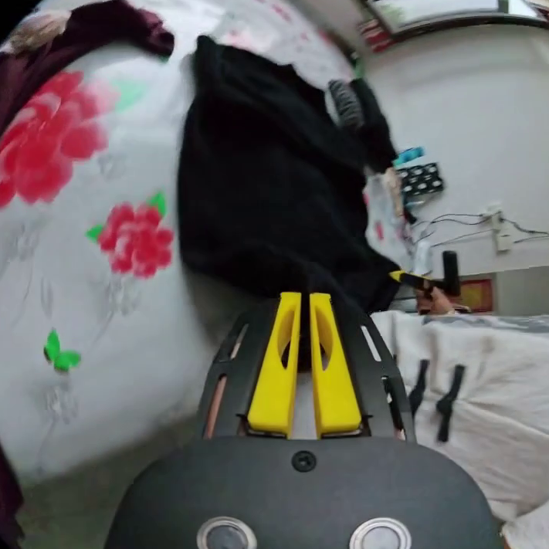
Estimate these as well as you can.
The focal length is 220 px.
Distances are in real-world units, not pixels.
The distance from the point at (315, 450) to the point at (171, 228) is 22.6 centimeters.
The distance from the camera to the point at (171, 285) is 20.6 centimeters.
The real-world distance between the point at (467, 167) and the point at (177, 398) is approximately 170.7 centimeters.
